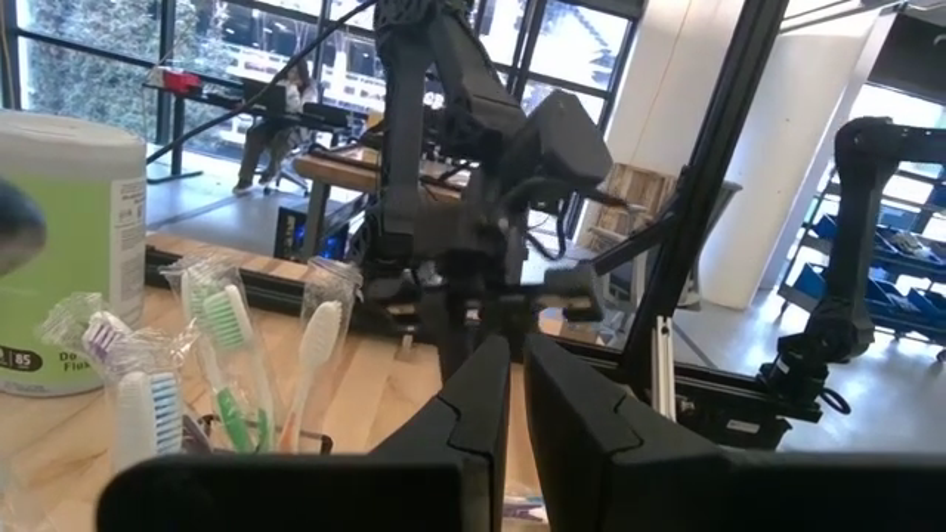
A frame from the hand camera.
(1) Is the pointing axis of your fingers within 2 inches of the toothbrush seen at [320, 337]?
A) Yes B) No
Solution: B
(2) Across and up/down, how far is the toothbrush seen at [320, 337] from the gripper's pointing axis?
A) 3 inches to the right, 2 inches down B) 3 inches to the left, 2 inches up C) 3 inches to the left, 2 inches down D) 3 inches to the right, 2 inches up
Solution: C
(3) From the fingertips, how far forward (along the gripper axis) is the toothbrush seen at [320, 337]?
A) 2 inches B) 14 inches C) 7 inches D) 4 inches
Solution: D
